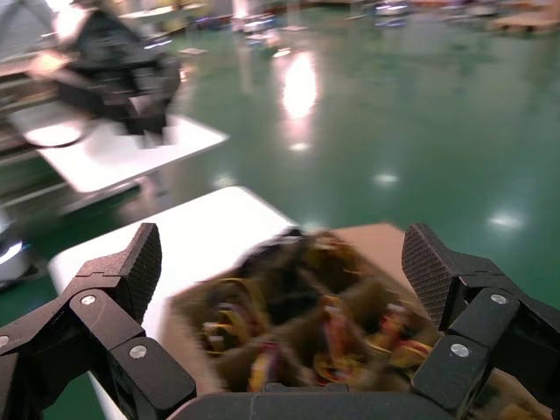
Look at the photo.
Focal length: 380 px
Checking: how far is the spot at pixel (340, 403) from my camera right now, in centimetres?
6.4 cm
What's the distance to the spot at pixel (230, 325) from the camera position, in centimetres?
42.5 cm
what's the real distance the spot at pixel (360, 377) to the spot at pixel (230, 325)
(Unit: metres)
0.147 m
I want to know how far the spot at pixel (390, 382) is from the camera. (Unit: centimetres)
39.7 cm
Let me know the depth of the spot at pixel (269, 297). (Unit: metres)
0.517 m
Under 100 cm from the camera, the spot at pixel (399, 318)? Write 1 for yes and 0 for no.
1
